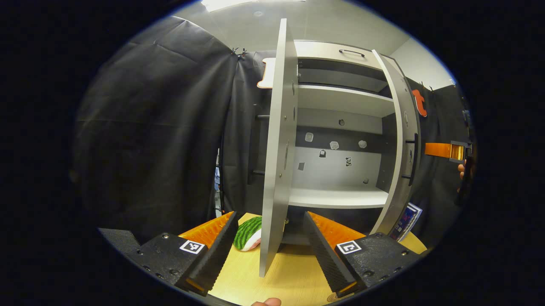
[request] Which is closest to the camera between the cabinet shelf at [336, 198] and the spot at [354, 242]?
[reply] That's the spot at [354, 242].
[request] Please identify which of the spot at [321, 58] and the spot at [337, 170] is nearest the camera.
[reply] Closer: the spot at [321, 58]
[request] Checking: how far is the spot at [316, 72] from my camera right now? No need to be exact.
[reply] The camera is 481 millimetres from the spot at [316, 72].
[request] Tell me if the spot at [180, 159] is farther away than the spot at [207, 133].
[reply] No.
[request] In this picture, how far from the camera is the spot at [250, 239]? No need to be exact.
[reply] Depth: 450 millimetres.
